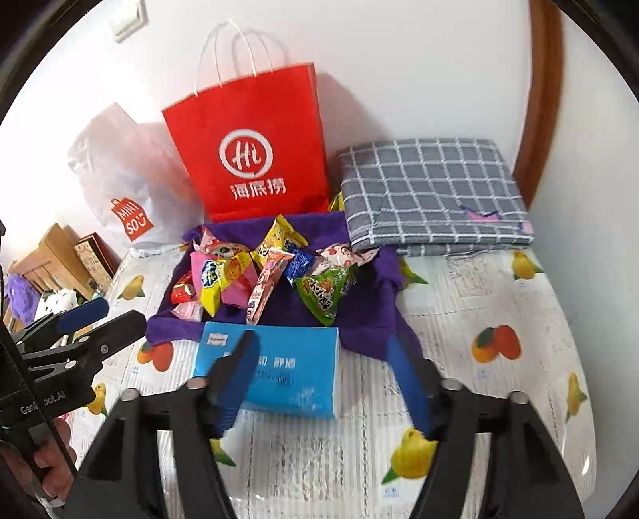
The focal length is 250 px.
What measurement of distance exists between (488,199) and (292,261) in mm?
361

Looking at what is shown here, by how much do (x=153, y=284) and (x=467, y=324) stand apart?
527mm

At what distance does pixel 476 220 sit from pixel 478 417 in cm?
36.3

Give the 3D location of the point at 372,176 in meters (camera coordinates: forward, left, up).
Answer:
(0.394, -0.083, 0.164)

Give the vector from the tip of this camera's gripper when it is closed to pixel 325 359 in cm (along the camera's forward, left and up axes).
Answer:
(9.1, 0.0, -4.6)

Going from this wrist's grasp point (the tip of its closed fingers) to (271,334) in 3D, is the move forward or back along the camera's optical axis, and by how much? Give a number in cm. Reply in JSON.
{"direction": "forward", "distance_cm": 11.3}

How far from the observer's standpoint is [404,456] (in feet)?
0.629

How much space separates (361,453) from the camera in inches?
7.93

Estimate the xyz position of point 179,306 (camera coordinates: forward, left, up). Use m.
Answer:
(0.318, 0.216, -0.051)

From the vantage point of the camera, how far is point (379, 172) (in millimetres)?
400

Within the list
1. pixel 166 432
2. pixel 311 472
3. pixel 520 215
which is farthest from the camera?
pixel 520 215

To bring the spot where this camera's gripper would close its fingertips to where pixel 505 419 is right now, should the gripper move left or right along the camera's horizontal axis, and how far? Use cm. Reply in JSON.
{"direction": "right", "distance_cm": 5.7}

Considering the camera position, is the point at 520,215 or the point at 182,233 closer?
the point at 520,215

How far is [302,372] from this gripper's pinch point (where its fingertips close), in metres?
0.103

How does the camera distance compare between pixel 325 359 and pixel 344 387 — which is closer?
pixel 325 359

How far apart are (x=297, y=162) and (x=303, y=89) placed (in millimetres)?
114

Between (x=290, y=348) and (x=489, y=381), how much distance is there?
0.781ft

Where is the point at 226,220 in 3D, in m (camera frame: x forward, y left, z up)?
(0.423, 0.181, 0.095)

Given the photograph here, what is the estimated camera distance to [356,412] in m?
0.233

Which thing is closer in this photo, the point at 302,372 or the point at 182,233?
the point at 302,372

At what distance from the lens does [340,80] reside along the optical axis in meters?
0.332

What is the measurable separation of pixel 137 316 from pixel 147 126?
0.484 m

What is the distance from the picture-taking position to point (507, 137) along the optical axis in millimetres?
370

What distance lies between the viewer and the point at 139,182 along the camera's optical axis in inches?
12.07

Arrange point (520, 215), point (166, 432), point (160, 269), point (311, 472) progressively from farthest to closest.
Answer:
point (160, 269)
point (520, 215)
point (166, 432)
point (311, 472)

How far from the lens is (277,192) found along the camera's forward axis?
0.380 m

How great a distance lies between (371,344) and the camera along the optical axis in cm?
26.2
